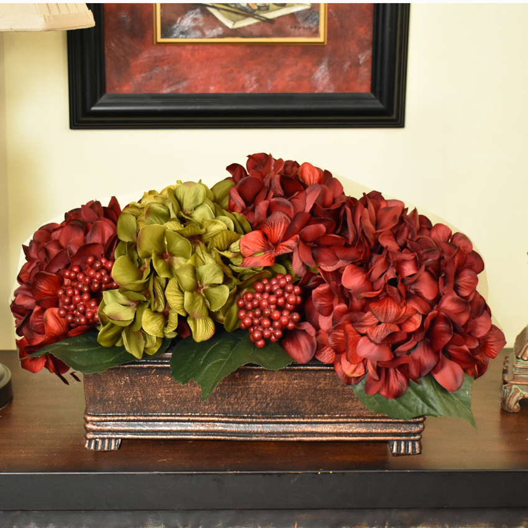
[request] I'd like the real length of the planter foot seen at (102, 444), please. Report lengths in millimetres.
[reply] 40 millimetres
[request] Length of the floral arrangement (longest side)? Report lengths in millimetres.
[reply] 477 millimetres
[request] Measure longest side of the copper rectangular planter. Report lengths in millimetres.
[reply] 365 millimetres
[request] How far back from the lens is the copper rectangular planter? Report lengths in millimetres.
[reply] 908 millimetres
